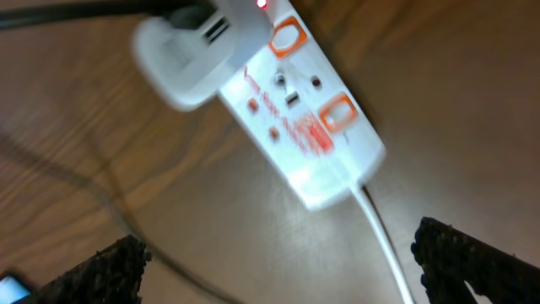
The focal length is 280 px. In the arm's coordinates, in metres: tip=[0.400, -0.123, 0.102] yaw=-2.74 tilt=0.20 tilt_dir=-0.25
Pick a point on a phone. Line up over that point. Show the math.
Phone: at (15, 290)
Spot straight below the gripper: (289, 162)
Error right in the picture ≈ -0.301 m
Error up in the picture ≈ -0.176 m
Picture right, in the arm's axes = (cos(yaw), sin(yaw)) = (cos(-2.74), sin(-2.74)) = (-0.920, -0.391)
Picture up, in the arm's axes = (-sin(yaw), cos(yaw)) = (0.391, -0.920)
Move = error right × picture right + error up × picture up = -0.301 × (-0.920, -0.391) + (-0.176) × (0.391, -0.920) = (0.208, 0.280) m
Goal = tip + move = (0.400, -0.123) + (0.208, 0.280) = (0.608, 0.157) m
Length of the move = √(0.208² + 0.280²) = 0.349 m
Lined up to begin with (within 0.02 m)? 0.349 ≥ 0.02, so no
